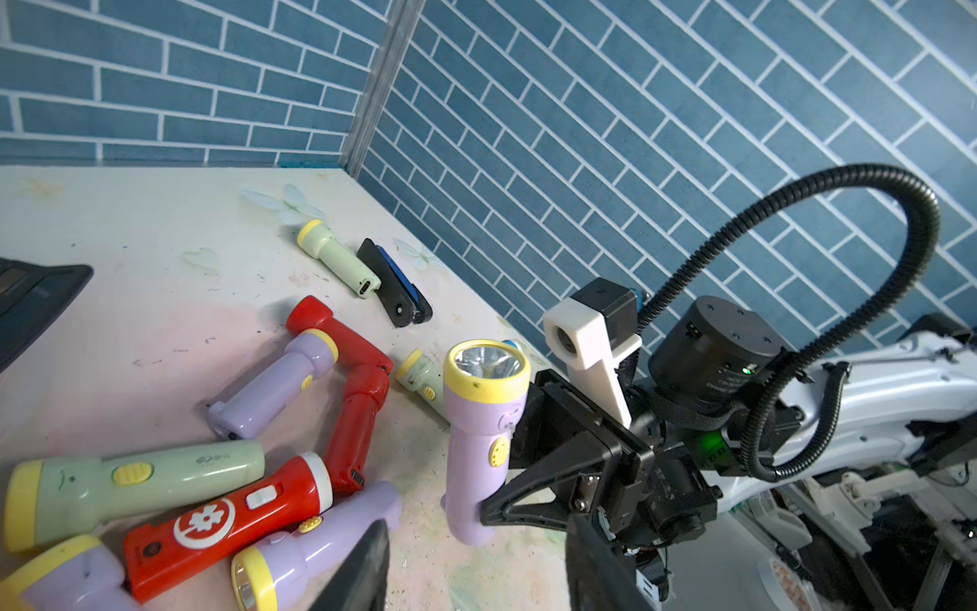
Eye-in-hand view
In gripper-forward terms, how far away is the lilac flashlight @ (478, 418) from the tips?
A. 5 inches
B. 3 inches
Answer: B
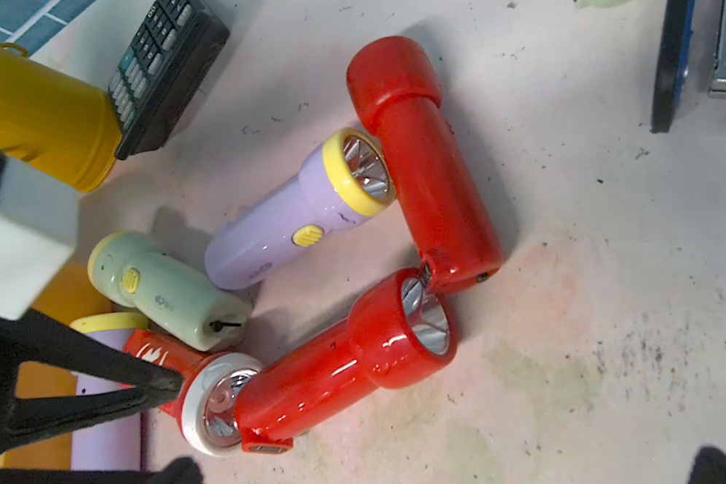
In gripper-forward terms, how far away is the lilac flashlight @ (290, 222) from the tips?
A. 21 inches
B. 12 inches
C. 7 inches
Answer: C
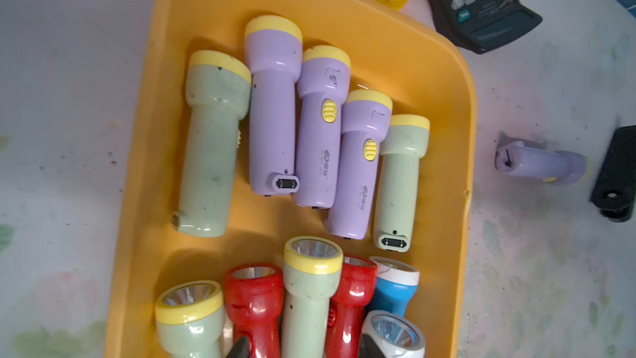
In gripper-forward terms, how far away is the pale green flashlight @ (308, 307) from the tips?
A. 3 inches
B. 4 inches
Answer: A
